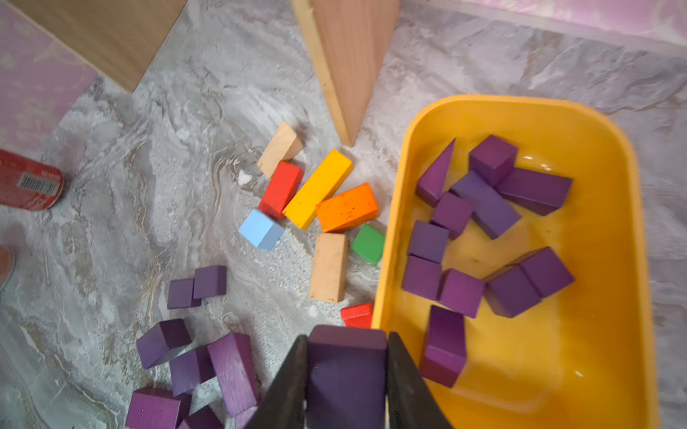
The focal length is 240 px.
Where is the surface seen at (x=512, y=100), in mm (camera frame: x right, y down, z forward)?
(140, -85, 201)

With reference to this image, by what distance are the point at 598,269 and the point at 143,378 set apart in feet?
1.440

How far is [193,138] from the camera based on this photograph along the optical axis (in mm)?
344

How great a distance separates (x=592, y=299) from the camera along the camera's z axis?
18.2 cm

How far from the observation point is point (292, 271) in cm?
26.5

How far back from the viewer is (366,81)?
0.275 metres

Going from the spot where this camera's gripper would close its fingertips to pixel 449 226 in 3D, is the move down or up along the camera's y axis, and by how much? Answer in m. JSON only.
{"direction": "up", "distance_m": 0.037}

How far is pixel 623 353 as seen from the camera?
6.05 inches

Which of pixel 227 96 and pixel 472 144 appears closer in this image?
pixel 472 144

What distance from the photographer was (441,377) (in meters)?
0.202

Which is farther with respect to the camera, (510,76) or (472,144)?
(510,76)

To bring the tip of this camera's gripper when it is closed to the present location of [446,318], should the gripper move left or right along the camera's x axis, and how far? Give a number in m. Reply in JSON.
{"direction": "right", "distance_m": 0.090}

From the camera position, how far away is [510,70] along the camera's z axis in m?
0.281

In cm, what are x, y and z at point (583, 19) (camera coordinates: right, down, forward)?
(29.0, -21.5, 29.0)

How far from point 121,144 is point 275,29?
287 mm

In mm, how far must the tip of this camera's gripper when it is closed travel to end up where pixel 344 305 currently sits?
154

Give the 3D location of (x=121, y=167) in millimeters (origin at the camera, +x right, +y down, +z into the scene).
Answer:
(-328, -59, 354)

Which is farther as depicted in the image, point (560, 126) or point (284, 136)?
point (284, 136)

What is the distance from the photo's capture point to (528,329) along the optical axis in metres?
0.208

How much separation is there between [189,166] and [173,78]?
16.3 centimetres

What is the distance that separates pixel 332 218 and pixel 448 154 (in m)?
0.126

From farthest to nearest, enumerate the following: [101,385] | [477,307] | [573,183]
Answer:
1. [101,385]
2. [573,183]
3. [477,307]

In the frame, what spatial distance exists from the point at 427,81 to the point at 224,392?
0.383 meters

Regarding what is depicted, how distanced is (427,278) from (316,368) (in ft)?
0.490

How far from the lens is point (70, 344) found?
0.292 m

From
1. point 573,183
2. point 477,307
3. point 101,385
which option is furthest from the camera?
point 101,385

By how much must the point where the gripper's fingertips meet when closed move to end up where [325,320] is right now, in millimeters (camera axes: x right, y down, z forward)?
(-19, 53, 149)
